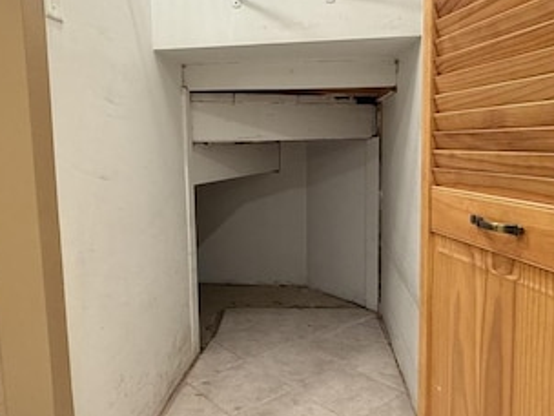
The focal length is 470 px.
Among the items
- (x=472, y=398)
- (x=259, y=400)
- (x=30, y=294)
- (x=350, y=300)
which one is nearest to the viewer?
(x=472, y=398)

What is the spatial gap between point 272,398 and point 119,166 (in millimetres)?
1145

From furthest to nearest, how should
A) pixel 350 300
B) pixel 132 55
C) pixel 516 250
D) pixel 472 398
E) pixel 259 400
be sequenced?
pixel 350 300, pixel 259 400, pixel 132 55, pixel 472 398, pixel 516 250

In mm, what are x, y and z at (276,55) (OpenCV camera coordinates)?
(-8, -662, 2020)

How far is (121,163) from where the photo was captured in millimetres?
1480

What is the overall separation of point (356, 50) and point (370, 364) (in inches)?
56.4

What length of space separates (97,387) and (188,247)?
3.31 feet

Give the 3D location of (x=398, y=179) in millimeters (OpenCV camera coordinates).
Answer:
(551, -133, 2174)

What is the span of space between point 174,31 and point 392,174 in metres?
1.22

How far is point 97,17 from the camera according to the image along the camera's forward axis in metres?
1.31

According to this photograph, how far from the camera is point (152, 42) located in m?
1.78

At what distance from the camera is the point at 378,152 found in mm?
2768

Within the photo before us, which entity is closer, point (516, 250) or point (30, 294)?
point (516, 250)

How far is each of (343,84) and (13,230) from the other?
1531 mm

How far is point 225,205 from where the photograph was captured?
378cm

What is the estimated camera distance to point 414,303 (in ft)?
6.10

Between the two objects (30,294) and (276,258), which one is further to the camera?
(276,258)

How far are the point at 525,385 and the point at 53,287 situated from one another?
969mm

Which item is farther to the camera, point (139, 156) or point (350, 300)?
point (350, 300)

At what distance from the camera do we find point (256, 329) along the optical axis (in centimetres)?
275

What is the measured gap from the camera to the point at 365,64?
212 centimetres

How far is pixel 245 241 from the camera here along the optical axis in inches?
148

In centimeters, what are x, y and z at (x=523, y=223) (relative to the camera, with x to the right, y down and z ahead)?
(37, 2, 72)
